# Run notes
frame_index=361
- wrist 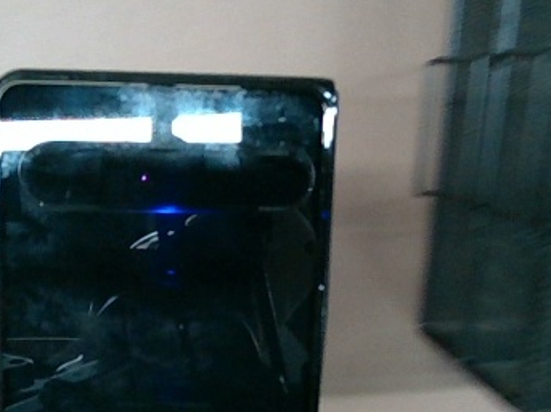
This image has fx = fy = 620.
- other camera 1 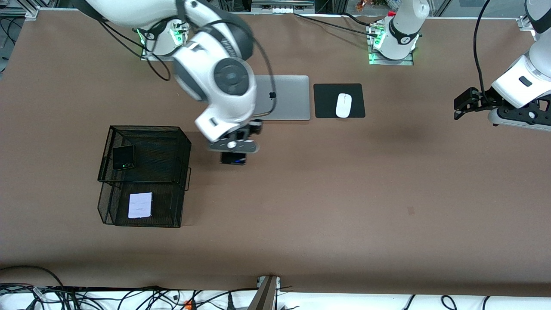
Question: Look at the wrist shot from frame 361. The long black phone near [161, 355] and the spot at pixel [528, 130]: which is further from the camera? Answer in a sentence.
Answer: That would be the spot at pixel [528, 130].

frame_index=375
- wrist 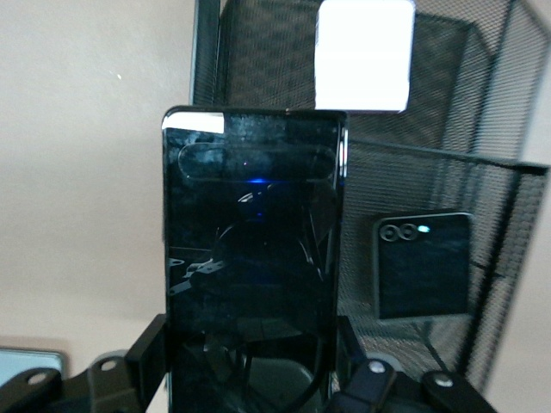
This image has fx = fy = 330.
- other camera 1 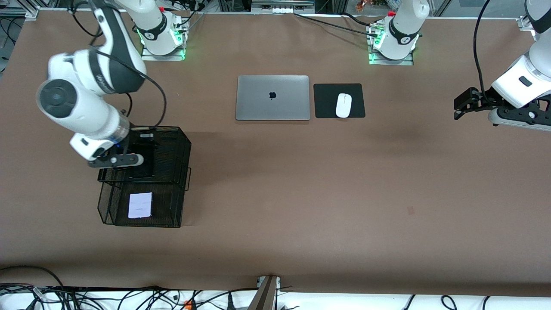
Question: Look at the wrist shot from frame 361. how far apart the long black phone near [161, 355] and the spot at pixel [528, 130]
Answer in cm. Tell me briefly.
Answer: 26.7 cm or so.

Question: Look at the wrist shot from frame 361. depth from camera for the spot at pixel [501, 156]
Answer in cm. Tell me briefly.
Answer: Around 36.1 cm.

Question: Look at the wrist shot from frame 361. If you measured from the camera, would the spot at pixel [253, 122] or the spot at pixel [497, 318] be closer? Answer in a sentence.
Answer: The spot at pixel [253, 122] is in front.

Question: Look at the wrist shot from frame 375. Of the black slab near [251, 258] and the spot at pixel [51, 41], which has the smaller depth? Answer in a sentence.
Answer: The black slab near [251, 258] sits closer.

